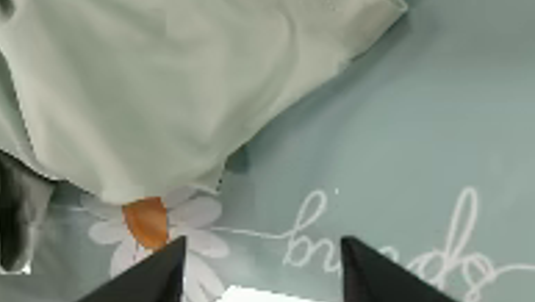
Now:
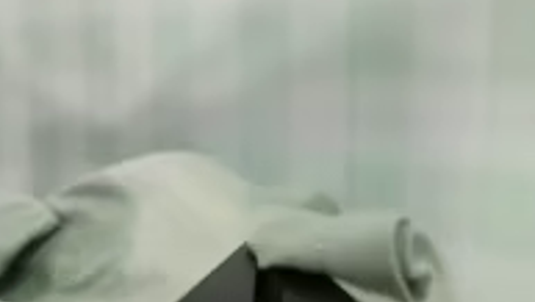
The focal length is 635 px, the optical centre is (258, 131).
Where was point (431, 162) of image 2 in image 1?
out of view
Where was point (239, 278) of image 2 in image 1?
on the gripper
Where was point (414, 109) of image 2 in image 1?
out of view
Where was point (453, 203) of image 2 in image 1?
out of view
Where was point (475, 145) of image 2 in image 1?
out of view
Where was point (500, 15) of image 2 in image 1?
out of view
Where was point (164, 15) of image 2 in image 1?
out of view
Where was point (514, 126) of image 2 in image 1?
out of view
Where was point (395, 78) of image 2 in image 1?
out of view
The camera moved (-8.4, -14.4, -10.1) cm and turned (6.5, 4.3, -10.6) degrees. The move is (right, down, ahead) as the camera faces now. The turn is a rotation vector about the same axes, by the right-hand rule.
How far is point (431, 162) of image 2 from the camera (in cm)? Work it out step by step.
Same point in image 1: out of view, so can't triangulate
Depth ≈ 34.3 cm
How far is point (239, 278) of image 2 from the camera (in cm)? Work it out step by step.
Same point in image 1: it moves with the camera, so can't triangulate
Depth ≈ 15.9 cm
